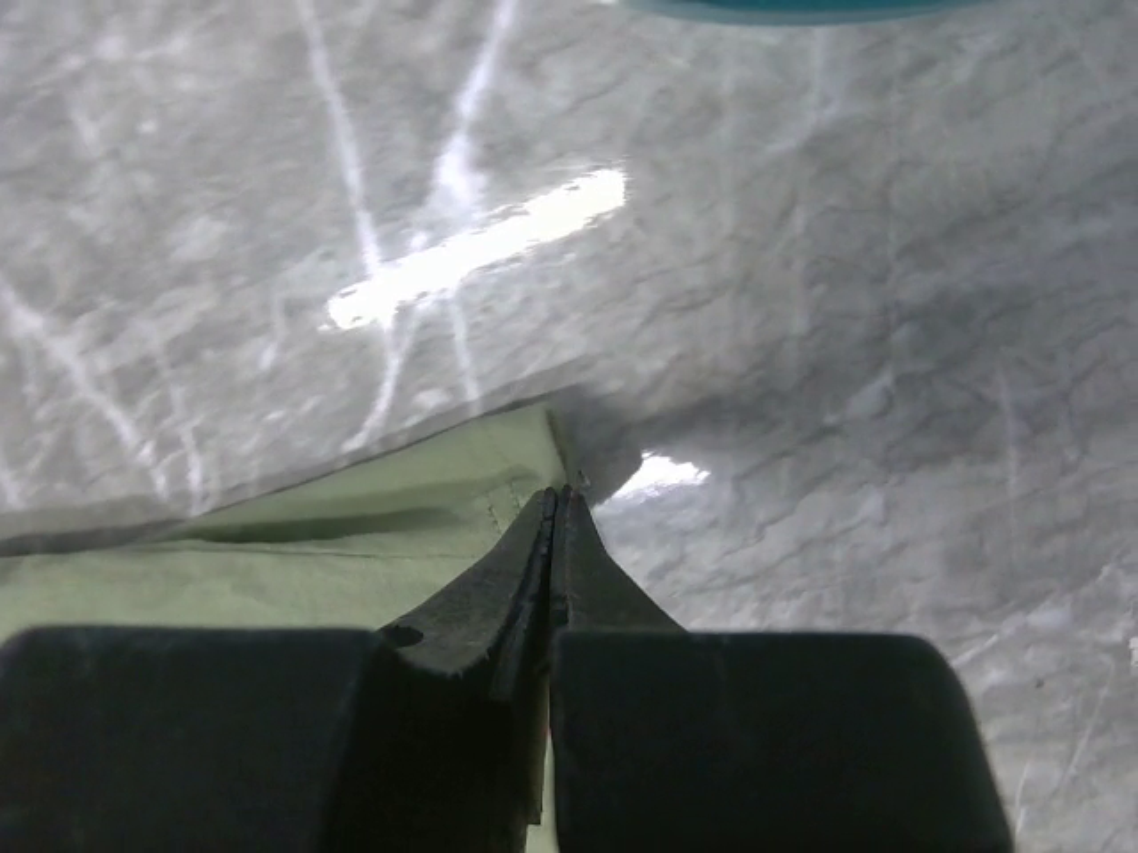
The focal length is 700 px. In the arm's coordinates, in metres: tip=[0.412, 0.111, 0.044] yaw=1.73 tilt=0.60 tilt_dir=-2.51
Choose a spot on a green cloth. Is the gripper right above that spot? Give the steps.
Green cloth: at (345, 550)
Going straight down, the gripper lands at: (597, 458)
Gap right in the image ≈ -0.076 m
Gap up in the image ≈ -0.037 m
Image right, in the arm's axes = (cos(yaw), sin(yaw)) = (cos(1.73), sin(1.73)) = (-0.159, 0.987)
Image up, in the arm's axes = (-sin(yaw), cos(yaw)) = (-0.987, -0.159)
Move = gap right × image right + gap up × image up = -0.076 × (-0.159, 0.987) + (-0.037) × (-0.987, -0.159) = (0.049, -0.069) m
Goal = tip + move = (0.412, 0.111) + (0.049, -0.069) = (0.461, 0.042) m
Distance to move = √(0.049² + (-0.069)²) = 0.085 m
Lined up (within 0.02 m)? 0.085 ≥ 0.02, so no
